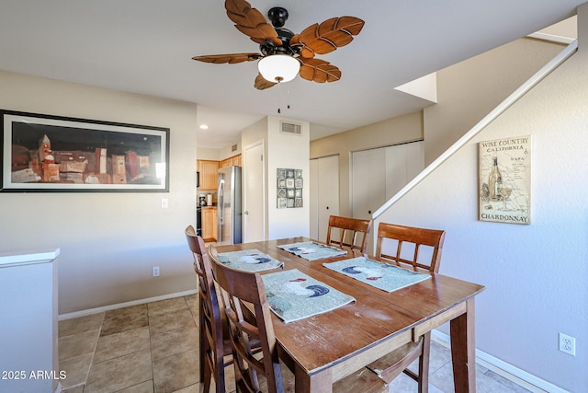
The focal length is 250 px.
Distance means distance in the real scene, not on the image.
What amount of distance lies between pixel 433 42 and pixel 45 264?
2.85 metres

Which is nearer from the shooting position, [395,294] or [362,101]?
[395,294]

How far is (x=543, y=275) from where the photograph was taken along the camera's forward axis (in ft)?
5.16

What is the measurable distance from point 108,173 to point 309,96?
231cm

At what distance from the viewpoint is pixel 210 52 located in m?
1.92

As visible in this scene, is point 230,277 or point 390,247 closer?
point 230,277

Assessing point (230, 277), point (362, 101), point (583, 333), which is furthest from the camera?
point (362, 101)

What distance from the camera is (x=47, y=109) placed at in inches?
92.6

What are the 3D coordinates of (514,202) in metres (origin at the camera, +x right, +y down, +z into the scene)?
(1.51, 0.04, 1.68)

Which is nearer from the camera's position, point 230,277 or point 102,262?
point 230,277

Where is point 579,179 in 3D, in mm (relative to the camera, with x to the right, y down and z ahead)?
(1667, -102, 1438)

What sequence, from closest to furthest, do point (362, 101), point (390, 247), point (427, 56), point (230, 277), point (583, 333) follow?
point (230, 277)
point (583, 333)
point (427, 56)
point (390, 247)
point (362, 101)

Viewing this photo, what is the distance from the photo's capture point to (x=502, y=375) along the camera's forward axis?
66.6 inches

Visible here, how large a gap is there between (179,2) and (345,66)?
133 cm

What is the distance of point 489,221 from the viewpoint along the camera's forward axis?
1.82m

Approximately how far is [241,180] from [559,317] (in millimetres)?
4242

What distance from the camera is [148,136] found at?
2762 millimetres

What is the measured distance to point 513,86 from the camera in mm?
2537

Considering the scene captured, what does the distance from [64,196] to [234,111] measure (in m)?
2.07

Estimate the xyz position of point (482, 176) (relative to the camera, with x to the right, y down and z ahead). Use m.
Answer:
(1.40, -0.15, 1.83)

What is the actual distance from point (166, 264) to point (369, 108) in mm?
3198

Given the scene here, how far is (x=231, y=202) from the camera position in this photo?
4.69m

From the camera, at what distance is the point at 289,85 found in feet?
8.23
